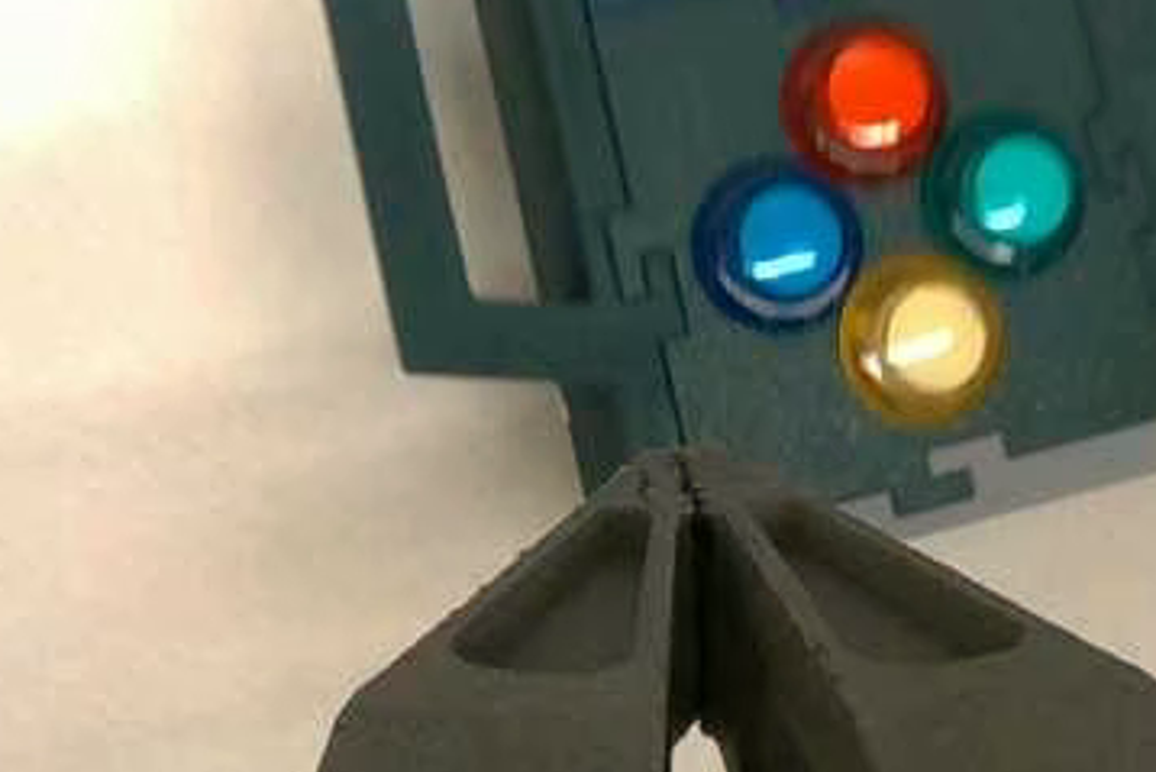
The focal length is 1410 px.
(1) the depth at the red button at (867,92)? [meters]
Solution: The depth is 0.266m.
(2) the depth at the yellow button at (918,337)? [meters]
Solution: The depth is 0.265m.
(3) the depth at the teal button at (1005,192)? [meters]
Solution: The depth is 0.269m.
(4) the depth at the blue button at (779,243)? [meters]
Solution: The depth is 0.261m.
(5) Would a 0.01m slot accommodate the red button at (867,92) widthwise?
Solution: no
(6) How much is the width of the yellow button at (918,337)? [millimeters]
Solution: Maybe 32mm.
